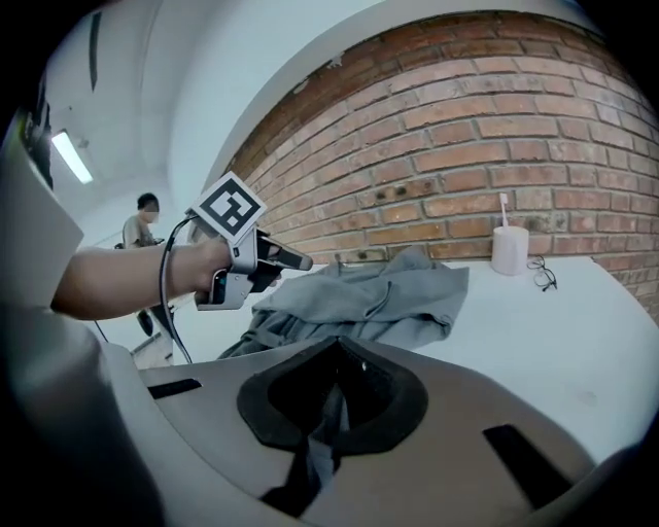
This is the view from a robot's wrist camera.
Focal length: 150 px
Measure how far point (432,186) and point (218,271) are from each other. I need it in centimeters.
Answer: approximately 47.5 centimeters
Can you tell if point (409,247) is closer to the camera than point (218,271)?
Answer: no
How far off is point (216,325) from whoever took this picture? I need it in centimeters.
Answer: approximately 40.3 centimeters
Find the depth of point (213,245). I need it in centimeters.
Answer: approximately 15.8 centimeters
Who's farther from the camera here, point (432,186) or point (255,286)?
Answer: point (432,186)
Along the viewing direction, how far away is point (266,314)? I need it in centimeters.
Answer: approximately 34.8 centimeters
